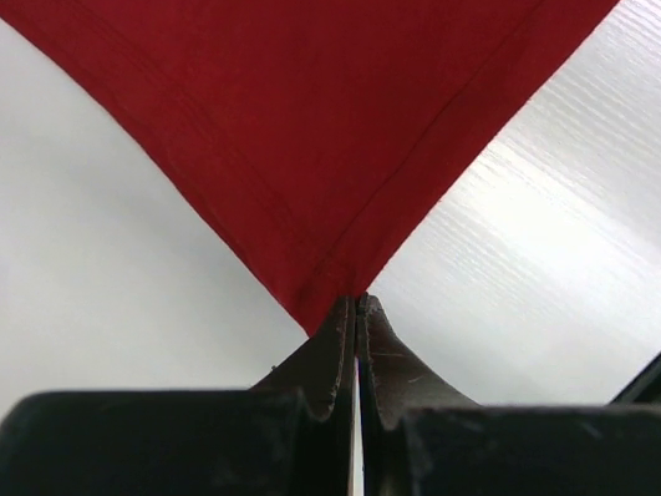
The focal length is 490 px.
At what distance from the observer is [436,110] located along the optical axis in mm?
221

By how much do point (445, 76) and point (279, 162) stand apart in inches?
3.48

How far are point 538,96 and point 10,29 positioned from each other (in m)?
0.281

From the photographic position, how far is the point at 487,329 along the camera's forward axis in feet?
0.875

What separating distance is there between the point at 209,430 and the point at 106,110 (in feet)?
0.916

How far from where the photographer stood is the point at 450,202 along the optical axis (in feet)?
0.824

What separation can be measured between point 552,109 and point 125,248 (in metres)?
0.248

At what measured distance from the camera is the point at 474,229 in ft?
0.830

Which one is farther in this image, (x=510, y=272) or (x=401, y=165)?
(x=510, y=272)

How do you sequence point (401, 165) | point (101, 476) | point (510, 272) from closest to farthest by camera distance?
point (101, 476) < point (401, 165) < point (510, 272)

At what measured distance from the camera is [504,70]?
0.692 ft

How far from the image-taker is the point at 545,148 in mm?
236

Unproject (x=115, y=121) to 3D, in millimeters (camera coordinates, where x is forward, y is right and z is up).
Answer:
(273, -119, 70)

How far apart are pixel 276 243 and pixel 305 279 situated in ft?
0.078

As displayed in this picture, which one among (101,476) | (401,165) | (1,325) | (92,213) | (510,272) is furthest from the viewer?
(1,325)

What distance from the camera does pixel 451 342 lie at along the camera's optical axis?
10.74 inches

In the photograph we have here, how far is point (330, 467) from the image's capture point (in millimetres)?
52

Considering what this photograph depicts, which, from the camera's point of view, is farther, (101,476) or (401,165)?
(401,165)

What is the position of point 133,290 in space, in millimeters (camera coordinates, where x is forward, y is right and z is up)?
(301, -119, -26)

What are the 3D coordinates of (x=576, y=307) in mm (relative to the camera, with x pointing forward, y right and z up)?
(254, 132, -32)

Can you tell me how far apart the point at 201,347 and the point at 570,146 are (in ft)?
0.781

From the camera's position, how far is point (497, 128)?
0.753 ft

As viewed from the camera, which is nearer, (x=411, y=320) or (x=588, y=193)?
(x=588, y=193)
